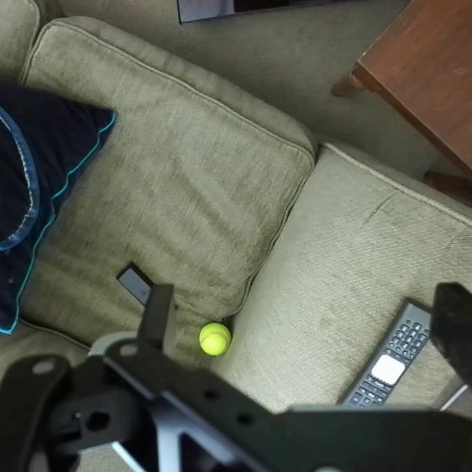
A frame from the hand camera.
The real width of the tennis ball near x=214, y=339 is roughly 0.04 m.
Along the camera's viewing axis, the tennis ball near x=214, y=339 is 0.62 m out.
